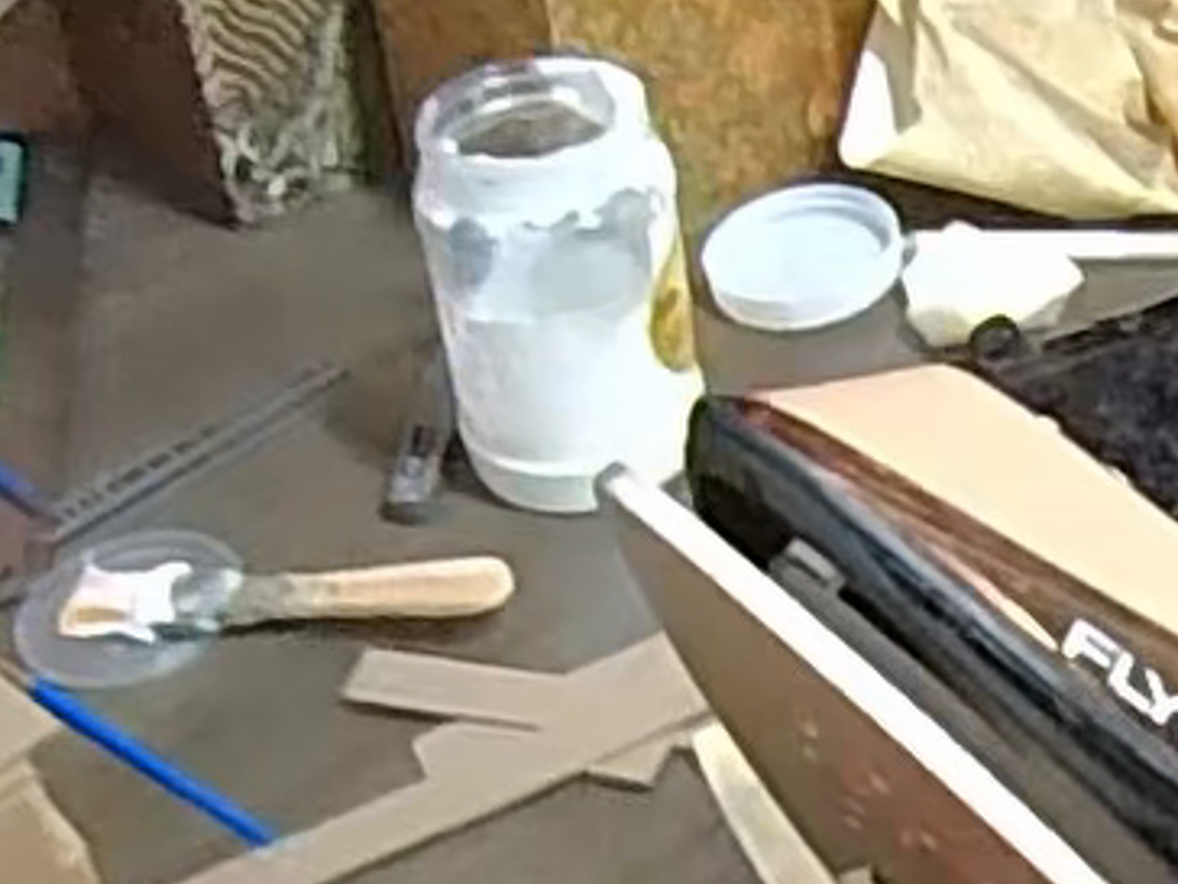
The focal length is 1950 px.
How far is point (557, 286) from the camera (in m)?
0.573
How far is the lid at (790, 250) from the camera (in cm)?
71.9
